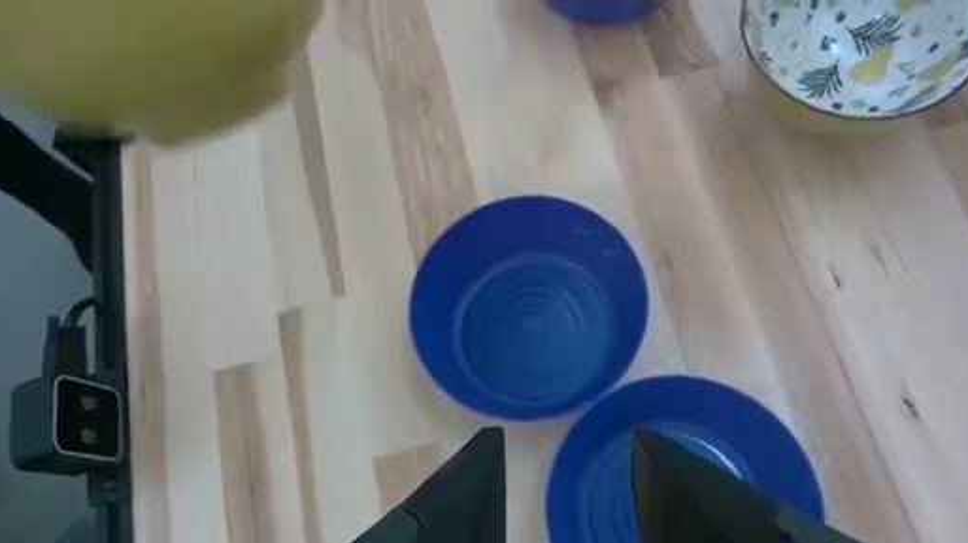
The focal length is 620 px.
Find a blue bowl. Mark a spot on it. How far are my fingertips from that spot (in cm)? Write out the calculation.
Where the fingertips would meet: pixel (570, 447), depth ≈ 10.9 cm
Blue bowl: pixel (531, 281), depth ≈ 35.0 cm
Forward = object depth − fingertip depth = 35.0 − 10.9 = 24.1 cm
Right of the fingertips ≈ 0.1 cm
Down from the fingertips ≈ -5.3 cm
Total distance = √(forward² + right² + down²) = √(24.1² + 0.1² + (-5.3)²) = 24.7 cm
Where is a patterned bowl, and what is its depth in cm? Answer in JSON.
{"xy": [867, 59], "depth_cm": 35.6}
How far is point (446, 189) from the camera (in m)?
0.38
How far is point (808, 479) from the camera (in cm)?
26.8
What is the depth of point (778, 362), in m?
0.32
